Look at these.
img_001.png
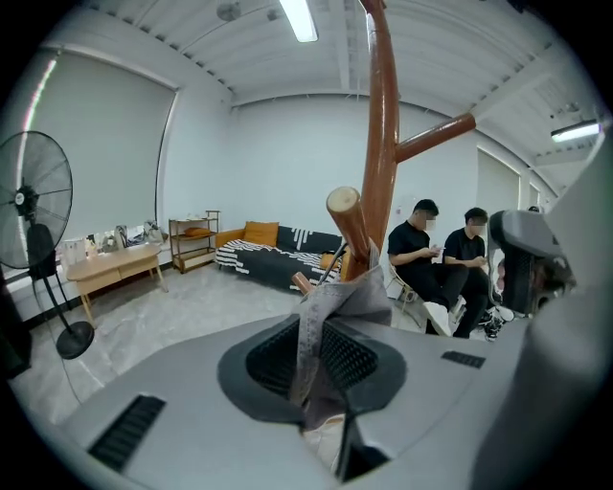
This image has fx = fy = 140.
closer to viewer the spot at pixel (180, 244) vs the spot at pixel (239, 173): spot at pixel (180, 244)
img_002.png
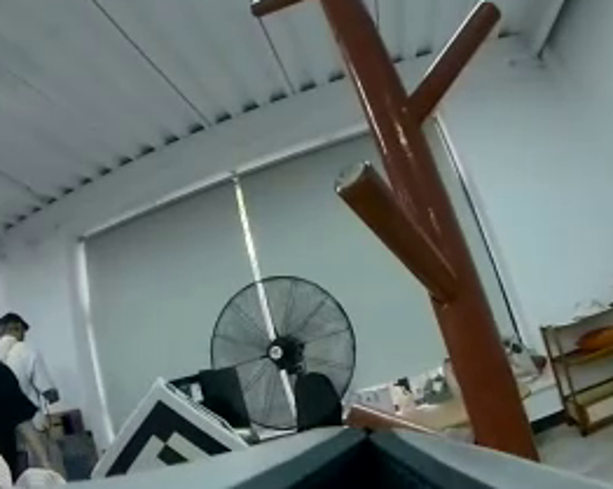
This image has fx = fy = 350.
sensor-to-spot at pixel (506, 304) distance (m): 2.20
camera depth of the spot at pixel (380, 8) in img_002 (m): 2.01
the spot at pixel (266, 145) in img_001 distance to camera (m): 1.91
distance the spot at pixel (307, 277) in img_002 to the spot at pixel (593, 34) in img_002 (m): 2.68
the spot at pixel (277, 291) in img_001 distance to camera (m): 1.57
